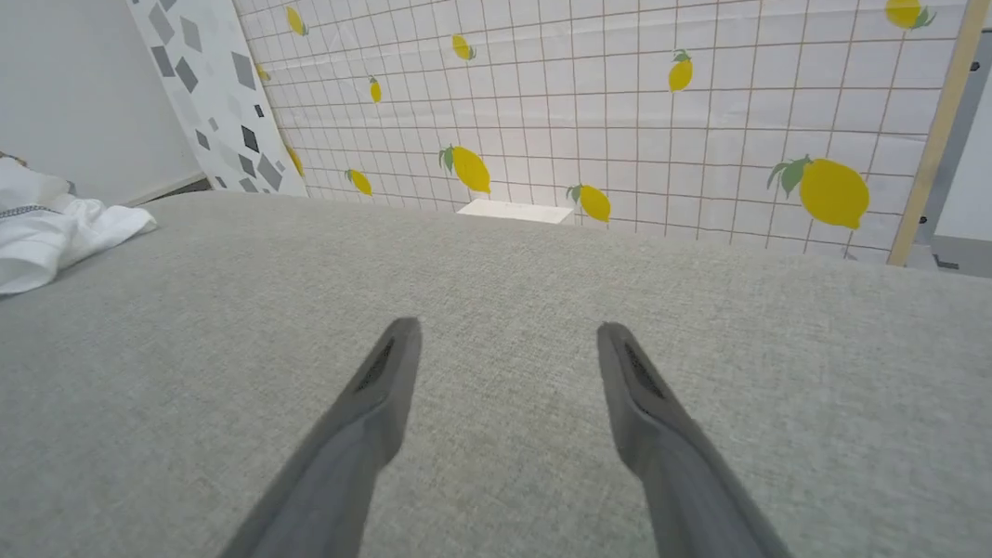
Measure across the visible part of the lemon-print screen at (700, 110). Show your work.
Real size ≈ 123.4 cm
Endpoints: (273, 110), (935, 110)
Size in pixels = 935 − 273 = 662 px
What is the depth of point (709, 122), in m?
0.635
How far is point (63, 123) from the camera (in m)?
1.455
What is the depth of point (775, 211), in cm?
64.9
